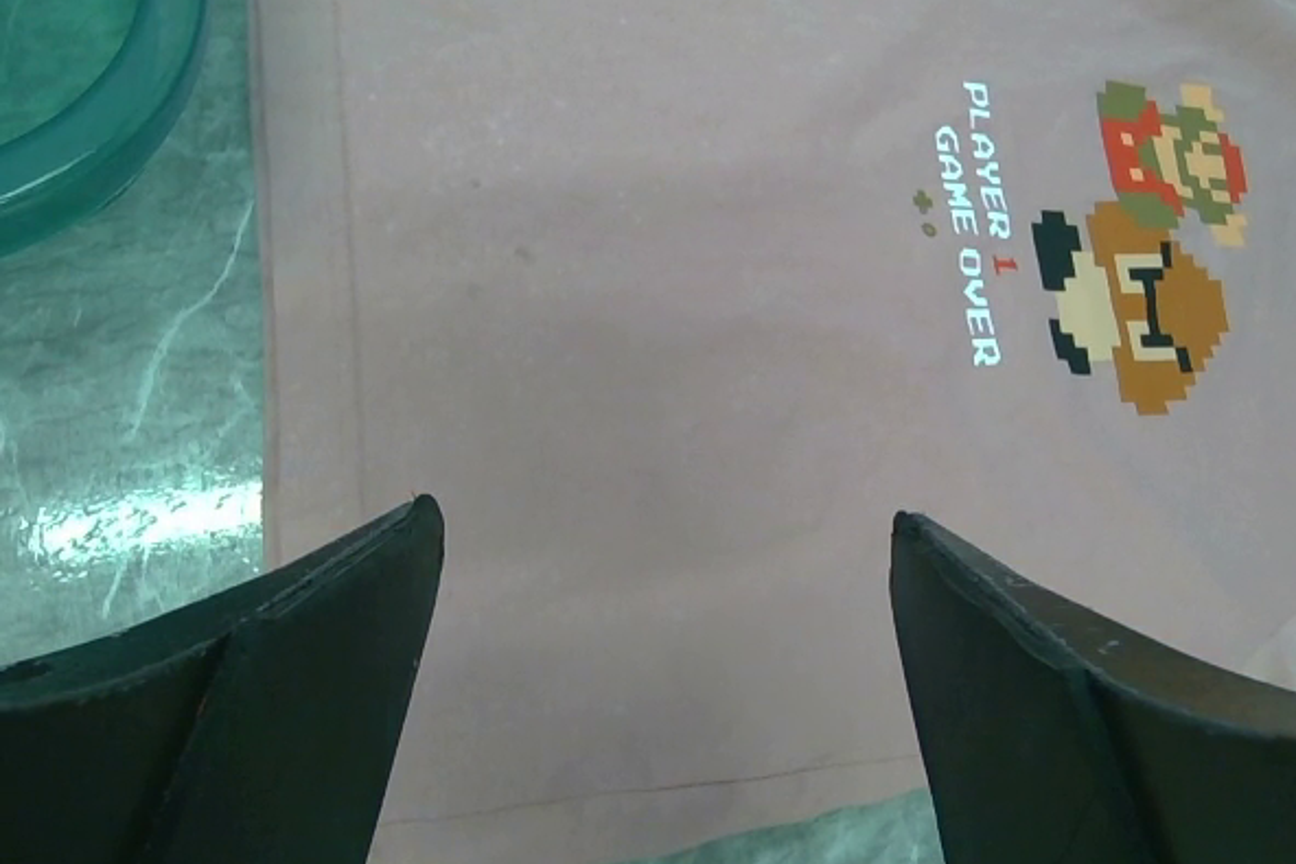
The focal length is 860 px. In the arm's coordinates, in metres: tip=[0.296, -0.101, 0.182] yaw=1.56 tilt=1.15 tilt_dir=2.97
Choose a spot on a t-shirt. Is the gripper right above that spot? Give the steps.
T-shirt: at (712, 232)
Going straight down, the gripper lands at: (524, 579)
Error right in the picture ≈ 0.067 m
Error up in the picture ≈ 0.143 m
Picture right, in the arm's axes = (cos(yaw), sin(yaw)) = (cos(1.56), sin(1.56)) = (0.011, 1.000)
Picture up, in the arm's axes = (-sin(yaw), cos(yaw)) = (-1.000, 0.011)
Move = error right · picture right + error up · picture up = 0.067 · (0.011, 1.000) + 0.143 · (-1.000, 0.011) = (-0.142, 0.069) m
Target = tip + move = (0.296, -0.101) + (-0.142, 0.069) = (0.154, -0.032) m
Distance to move = √((-0.142)² + 0.069²) = 0.158 m
Lined up (within 0.02 m)? 0.158 ≥ 0.02, so no
